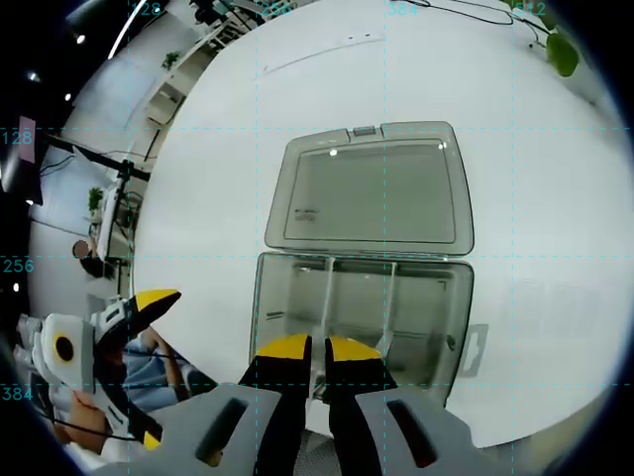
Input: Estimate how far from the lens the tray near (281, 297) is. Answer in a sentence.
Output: Seen from the camera, the tray near (281, 297) lies at a depth of 19.2 centimetres.
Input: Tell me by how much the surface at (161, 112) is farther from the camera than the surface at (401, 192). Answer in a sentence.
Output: From the viewpoint, the surface at (161, 112) is farther than the surface at (401, 192) by approximately 257.7 centimetres.
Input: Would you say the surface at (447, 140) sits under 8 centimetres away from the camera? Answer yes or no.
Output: No.
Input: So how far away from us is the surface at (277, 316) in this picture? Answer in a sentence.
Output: Measured from the camera, the surface at (277, 316) is 18.8 centimetres away.
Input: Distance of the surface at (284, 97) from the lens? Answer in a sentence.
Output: The camera's distance to the surface at (284, 97) comes out to 27.3 centimetres.
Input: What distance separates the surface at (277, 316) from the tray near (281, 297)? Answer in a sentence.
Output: Taking depth into account, the surface at (277, 316) and the tray near (281, 297) are 1.9 centimetres apart.
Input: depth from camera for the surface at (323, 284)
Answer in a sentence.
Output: The surface at (323, 284) appears at a camera distance of 19.0 centimetres.
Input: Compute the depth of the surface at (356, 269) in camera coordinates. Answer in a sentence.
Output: The z-distance from the camera to the surface at (356, 269) is 17.9 centimetres.
